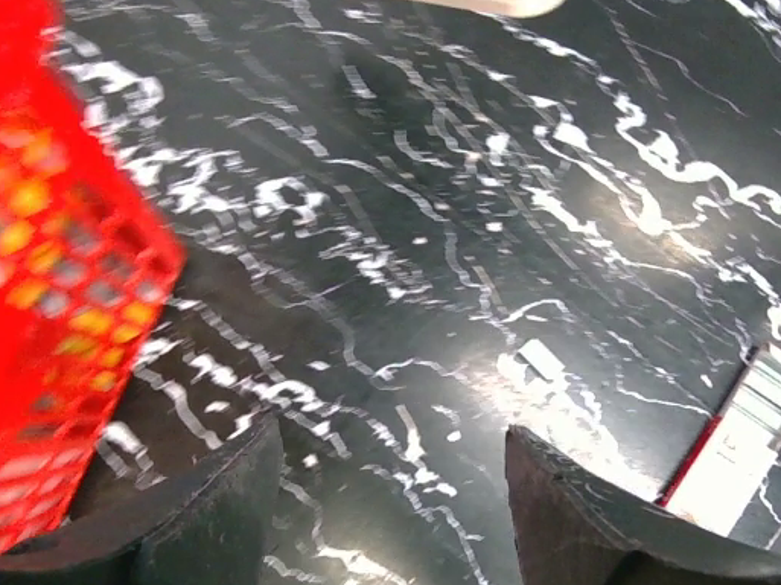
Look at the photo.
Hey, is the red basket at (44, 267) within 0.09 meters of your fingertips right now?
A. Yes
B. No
B. No
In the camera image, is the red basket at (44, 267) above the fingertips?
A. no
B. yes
B. yes
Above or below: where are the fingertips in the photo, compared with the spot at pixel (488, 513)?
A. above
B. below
A. above
